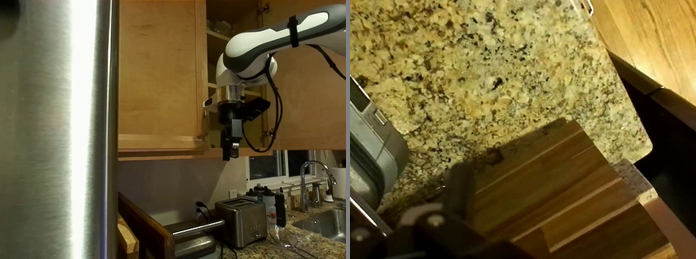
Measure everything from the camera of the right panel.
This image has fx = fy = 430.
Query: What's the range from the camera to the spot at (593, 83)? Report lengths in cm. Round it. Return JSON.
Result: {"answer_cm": 67}
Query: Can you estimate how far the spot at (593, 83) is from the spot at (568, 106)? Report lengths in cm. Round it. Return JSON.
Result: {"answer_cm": 5}
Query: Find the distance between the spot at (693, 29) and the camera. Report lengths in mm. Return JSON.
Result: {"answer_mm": 1722}
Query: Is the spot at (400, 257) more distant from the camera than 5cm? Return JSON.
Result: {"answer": true}
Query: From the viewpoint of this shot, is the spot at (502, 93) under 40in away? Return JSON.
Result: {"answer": true}
